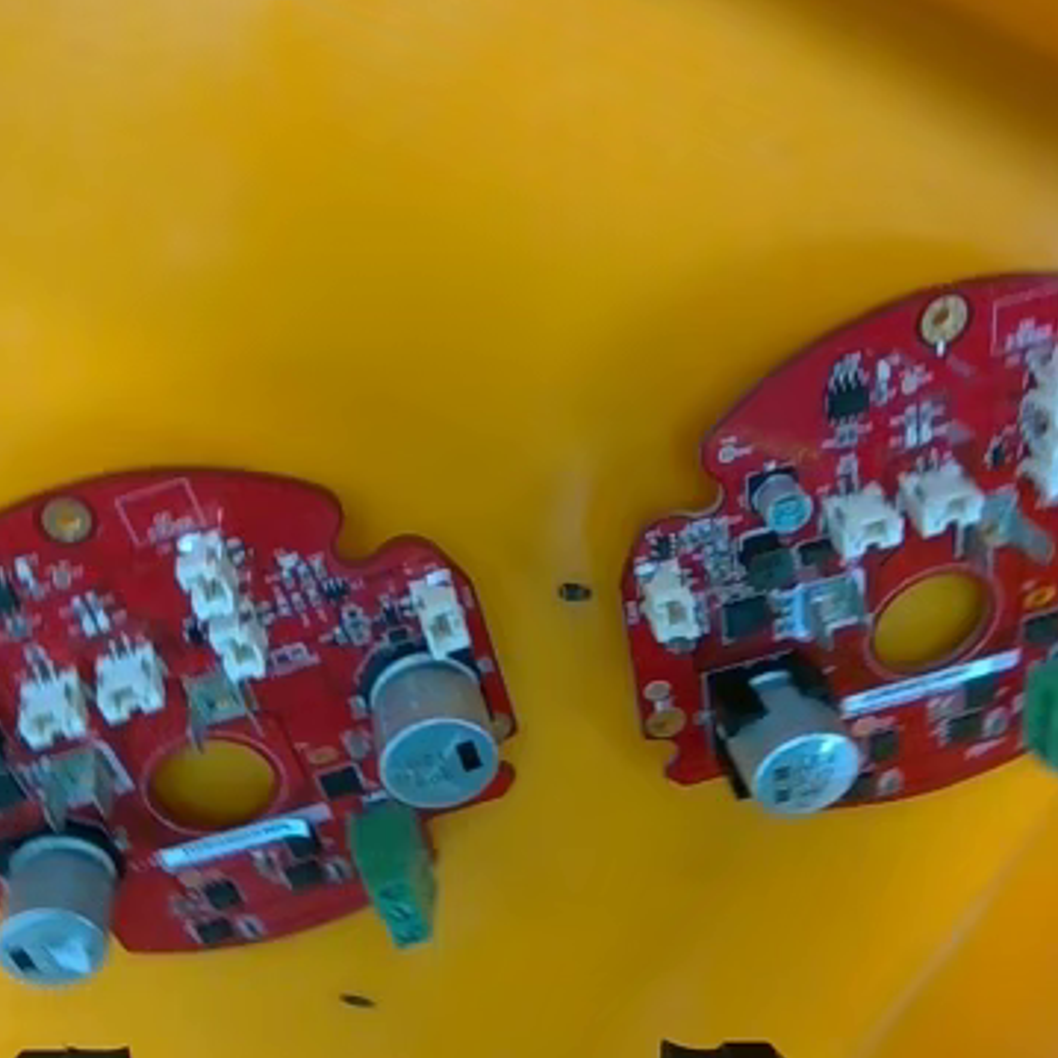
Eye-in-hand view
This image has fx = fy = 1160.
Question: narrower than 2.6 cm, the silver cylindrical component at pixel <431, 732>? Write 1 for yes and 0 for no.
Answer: 1

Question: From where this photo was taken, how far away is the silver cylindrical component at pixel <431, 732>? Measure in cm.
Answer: 15.3

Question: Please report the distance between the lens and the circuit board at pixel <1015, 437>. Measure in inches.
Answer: 6.1

